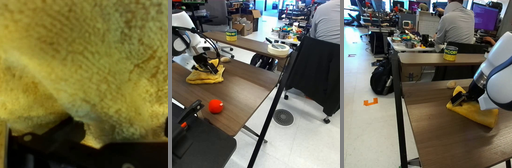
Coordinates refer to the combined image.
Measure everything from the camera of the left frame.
Measured in 3D, the distance from the folded towel at (99, 58) to pixel (148, 13) is 3 centimetres.
The folded towel at (99, 58) lies at roughly 10 centimetres from the camera.
Measured from the camera, pixel (156, 83) is 11 centimetres away.
The camera depth at pixel (143, 106) is 11 centimetres.
The range from the camera to pixel (58, 84) is 10 centimetres.
Pixel (145, 121) appears at a camera distance of 11 centimetres.
